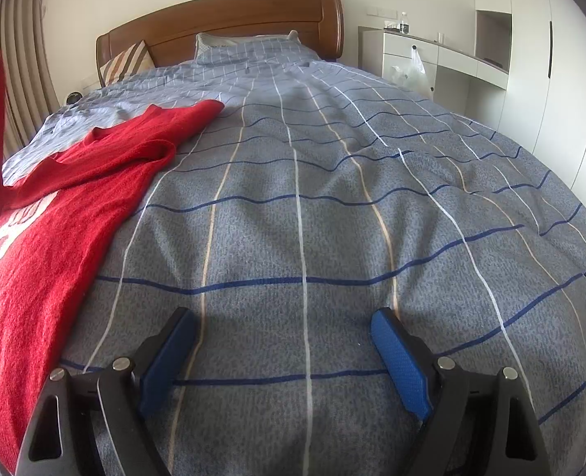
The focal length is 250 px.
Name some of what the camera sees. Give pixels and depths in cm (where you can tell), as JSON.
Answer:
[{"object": "small red knit sweater", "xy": [33, 249]}, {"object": "blue checked bed cover", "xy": [320, 208], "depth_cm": 13.2}]

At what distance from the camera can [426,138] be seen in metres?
0.216

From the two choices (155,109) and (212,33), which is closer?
(155,109)

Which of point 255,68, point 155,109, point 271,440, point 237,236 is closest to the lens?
point 271,440

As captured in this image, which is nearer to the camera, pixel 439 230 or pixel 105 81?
pixel 439 230

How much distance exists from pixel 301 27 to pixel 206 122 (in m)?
1.618

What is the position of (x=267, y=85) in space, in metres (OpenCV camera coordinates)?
(-0.050, -0.325, 0.465)

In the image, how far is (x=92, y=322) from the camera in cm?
8.1

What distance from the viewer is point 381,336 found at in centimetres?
8.4

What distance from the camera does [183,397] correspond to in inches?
2.74

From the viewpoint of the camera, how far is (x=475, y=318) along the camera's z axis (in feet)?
0.281

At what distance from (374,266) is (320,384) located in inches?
2.26

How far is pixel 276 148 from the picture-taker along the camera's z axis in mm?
203

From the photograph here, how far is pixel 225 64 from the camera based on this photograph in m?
1.043

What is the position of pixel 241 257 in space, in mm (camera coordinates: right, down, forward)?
(-22, 8, 105)

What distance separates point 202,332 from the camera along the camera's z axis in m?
0.089

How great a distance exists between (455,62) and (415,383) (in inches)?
76.92

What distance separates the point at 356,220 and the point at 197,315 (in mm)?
90
